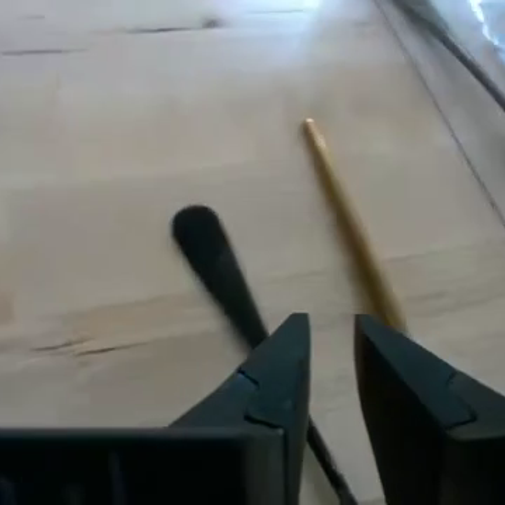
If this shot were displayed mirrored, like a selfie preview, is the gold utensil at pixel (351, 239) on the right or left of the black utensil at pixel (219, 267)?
left
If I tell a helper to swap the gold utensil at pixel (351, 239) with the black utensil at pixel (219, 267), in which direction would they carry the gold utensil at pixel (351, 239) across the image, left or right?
left
